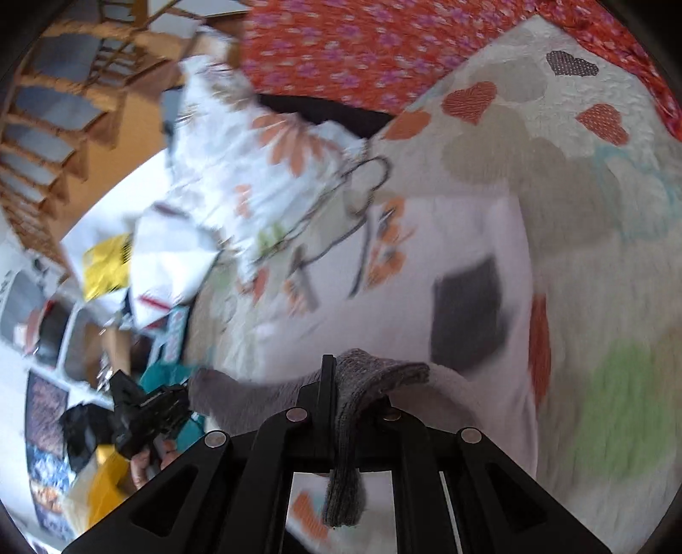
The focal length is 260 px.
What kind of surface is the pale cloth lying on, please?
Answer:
It is lying on a light bedspread patterned with hearts and other colourful shapes.
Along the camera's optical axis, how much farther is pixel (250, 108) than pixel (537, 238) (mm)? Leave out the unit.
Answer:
197
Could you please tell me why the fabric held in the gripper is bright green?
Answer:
The fabric held in the gripper is actually grey, not bright green.
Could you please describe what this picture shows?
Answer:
A black gripper holds a piece of grey fabric above a pale cloth on a patterned bedspread, with a pillow, a wooden railing and assorted household items in the background.
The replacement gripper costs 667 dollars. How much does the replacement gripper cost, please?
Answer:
667 dollars
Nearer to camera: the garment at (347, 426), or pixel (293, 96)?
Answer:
garment at (347, 426)
